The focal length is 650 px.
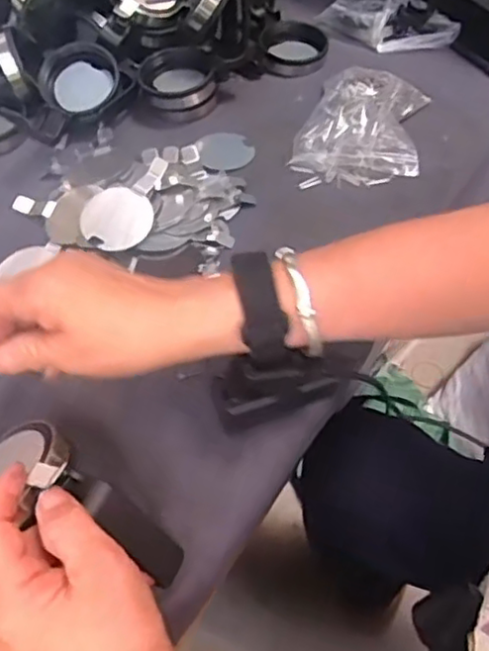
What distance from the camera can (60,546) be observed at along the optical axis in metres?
0.31

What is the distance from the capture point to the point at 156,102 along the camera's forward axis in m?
0.59

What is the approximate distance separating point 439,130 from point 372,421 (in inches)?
10.52

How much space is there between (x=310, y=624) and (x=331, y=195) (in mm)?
513

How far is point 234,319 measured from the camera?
1.147ft

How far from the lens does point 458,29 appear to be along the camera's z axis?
0.64 meters

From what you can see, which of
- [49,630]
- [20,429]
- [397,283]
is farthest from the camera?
[20,429]

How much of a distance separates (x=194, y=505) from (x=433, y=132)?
38.3cm

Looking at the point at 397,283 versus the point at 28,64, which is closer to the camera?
the point at 397,283

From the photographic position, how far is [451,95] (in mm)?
609

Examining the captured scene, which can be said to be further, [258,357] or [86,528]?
[258,357]

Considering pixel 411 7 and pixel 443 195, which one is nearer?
pixel 443 195

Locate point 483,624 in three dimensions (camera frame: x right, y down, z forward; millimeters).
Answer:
(115, 142, 317)

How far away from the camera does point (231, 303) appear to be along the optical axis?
0.35 m

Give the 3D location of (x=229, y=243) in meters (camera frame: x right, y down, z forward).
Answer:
(-0.012, -0.065, 0.508)

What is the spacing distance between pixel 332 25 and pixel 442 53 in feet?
0.40

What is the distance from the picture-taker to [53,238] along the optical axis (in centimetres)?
51.2

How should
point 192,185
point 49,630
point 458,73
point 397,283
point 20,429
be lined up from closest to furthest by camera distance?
1. point 49,630
2. point 397,283
3. point 20,429
4. point 192,185
5. point 458,73

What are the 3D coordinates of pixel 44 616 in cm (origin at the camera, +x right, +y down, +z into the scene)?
(-8.6, 12.5, 29.5)

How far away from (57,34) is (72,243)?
25.3cm

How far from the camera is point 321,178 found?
0.55 m

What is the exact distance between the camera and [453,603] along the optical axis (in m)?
0.37

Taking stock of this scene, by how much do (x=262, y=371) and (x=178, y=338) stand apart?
0.05m
